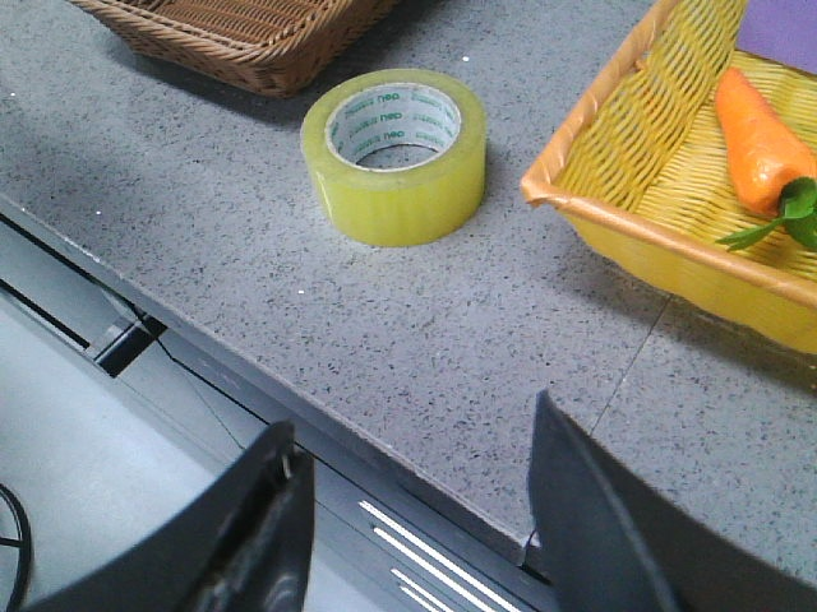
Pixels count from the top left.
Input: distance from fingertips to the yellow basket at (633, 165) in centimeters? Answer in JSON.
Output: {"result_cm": 29.3}
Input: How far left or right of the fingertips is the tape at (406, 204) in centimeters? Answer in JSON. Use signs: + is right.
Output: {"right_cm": -0.4}
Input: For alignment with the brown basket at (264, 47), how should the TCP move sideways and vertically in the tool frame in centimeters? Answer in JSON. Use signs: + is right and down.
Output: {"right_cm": -9.5, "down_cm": -7.5}
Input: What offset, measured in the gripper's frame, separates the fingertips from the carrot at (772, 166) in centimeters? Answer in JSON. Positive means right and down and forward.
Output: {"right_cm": 18.4, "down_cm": -1.7, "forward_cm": 23.0}
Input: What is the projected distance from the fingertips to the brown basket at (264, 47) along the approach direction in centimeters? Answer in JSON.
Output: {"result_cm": 33.8}
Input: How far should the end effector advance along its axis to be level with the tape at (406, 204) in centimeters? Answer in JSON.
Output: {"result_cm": 25.3}
